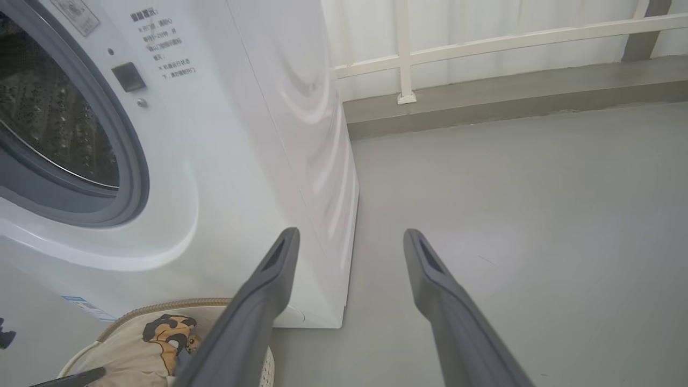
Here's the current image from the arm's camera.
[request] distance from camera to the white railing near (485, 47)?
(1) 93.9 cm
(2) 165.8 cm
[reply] (1)
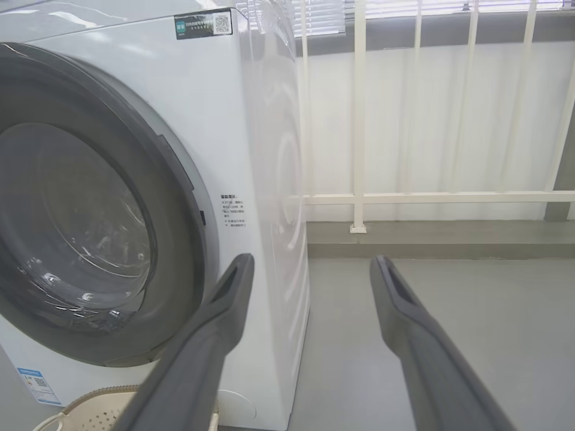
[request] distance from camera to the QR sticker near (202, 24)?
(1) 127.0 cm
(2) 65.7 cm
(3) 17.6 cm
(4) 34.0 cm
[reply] (4)
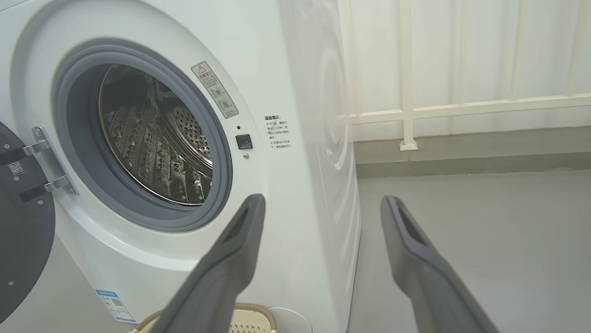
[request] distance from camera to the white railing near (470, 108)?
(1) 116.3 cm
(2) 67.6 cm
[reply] (1)
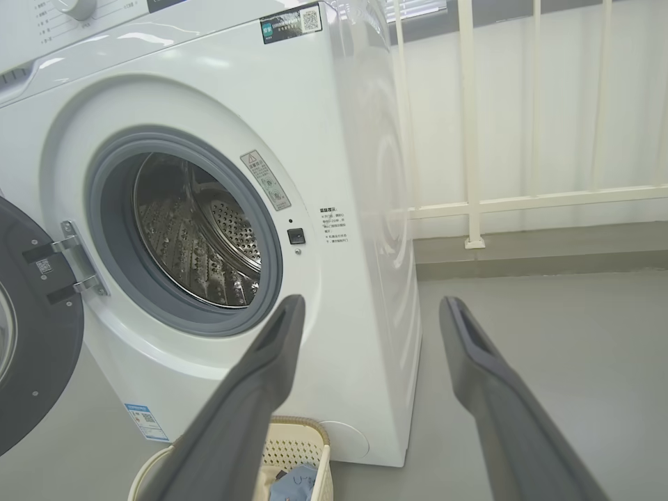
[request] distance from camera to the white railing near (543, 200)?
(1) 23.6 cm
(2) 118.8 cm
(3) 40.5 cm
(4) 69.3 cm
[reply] (2)
